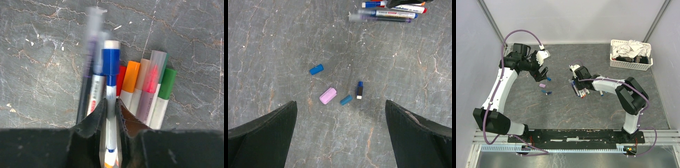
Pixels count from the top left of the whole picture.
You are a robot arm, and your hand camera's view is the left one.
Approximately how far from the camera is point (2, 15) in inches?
5.81

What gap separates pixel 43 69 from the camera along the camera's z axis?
0.158 m

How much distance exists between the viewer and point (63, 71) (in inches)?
6.22

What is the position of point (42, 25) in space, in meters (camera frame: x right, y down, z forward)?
(-0.068, -0.057, 0.149)

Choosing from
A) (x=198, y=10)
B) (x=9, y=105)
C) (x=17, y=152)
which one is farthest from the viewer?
(x=9, y=105)

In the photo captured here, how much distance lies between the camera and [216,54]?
0.494 feet

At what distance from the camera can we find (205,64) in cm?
15.3

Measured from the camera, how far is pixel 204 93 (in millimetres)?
159

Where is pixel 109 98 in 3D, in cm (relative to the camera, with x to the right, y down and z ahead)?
(-0.2, 1.3, 13.7)

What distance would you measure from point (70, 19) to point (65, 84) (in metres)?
0.066

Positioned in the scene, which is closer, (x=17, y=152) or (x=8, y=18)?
(x=17, y=152)

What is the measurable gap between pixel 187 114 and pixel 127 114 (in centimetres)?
9.9

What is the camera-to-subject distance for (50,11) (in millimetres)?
146

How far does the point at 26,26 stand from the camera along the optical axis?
0.149 meters

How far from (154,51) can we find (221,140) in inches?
4.35

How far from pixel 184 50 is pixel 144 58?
0.044 meters

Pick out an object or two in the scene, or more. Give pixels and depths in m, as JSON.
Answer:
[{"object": "blue-capped pen", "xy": [111, 66], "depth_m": 0.130}]

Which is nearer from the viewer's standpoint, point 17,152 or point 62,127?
point 17,152
